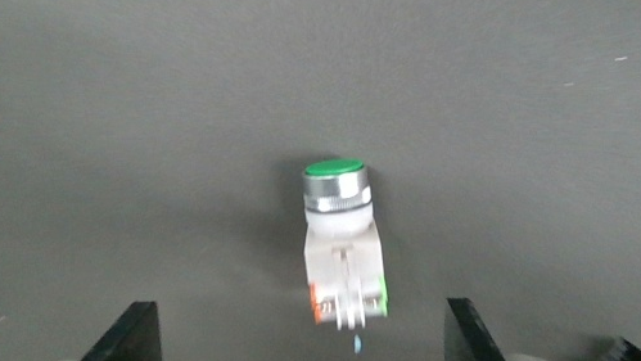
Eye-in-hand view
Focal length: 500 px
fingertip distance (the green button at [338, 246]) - 1.5 inches
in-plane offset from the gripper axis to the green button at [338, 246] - right: 0.5 inches, then up: 0.8 inches
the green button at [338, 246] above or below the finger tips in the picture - above
